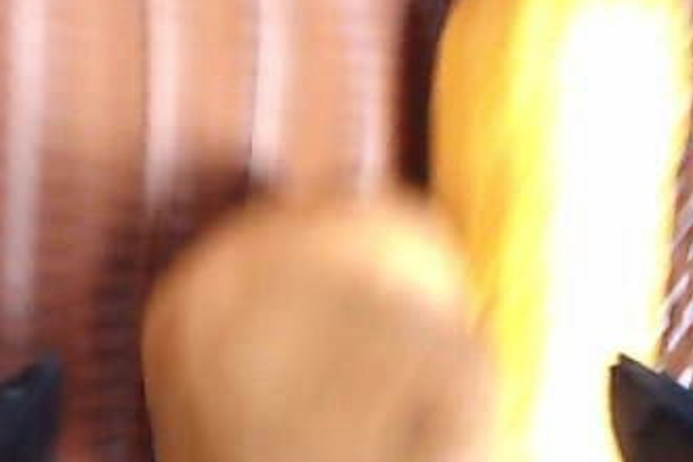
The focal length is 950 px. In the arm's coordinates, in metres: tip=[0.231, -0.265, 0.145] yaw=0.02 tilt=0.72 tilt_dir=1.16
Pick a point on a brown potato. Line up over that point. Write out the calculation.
Brown potato: at (322, 383)
Spot straight below the gripper: (272, 402)
Error right in the image ≈ 0.009 m
Error up in the image ≈ 0.004 m
Image right, in the arm's axes = (cos(yaw), sin(yaw)) = (cos(0.02), sin(0.02)) = (1.000, 0.020)
Image up, in the arm's axes = (-sin(yaw), cos(yaw)) = (-0.020, 1.000)
Move = error right · image right + error up · image up = 0.009 · (1.000, 0.020) + 0.004 · (-0.020, 1.000) = (0.009, 0.004) m
Goal = tip + move = (0.231, -0.265) + (0.009, 0.004) = (0.240, -0.261) m
Distance to move = √(0.009² + 0.004²) = 0.010 m
Already lined up (within 0.02 m)? 0.010 < 0.02, so yes
